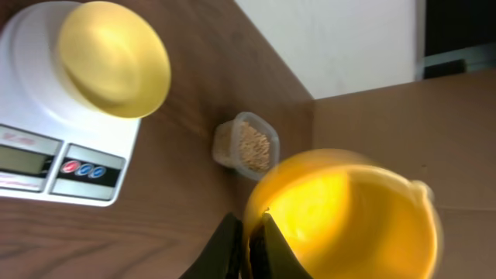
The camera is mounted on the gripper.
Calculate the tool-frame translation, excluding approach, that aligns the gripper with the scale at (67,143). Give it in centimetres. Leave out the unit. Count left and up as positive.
[19.5, -4.9]

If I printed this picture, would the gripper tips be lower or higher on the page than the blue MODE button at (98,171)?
lower

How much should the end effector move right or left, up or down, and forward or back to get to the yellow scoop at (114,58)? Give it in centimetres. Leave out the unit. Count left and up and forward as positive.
[15.9, 2.9, 23.3]

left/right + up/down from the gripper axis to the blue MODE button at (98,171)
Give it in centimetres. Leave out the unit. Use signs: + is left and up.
[17.8, -9.1]

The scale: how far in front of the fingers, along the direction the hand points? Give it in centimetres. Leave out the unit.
16.7

